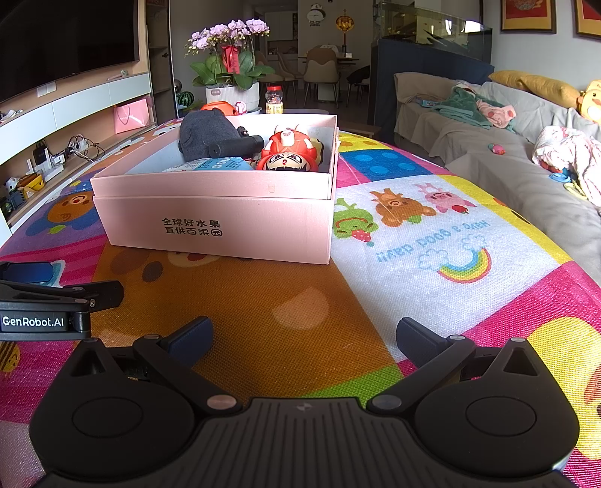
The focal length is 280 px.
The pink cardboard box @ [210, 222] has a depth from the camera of 7 inches.
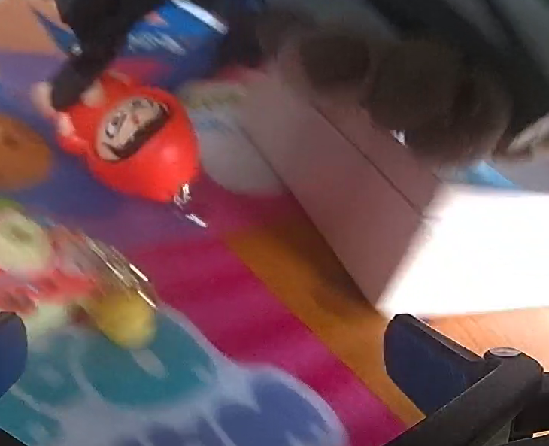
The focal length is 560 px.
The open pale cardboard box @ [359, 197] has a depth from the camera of 10 inches.
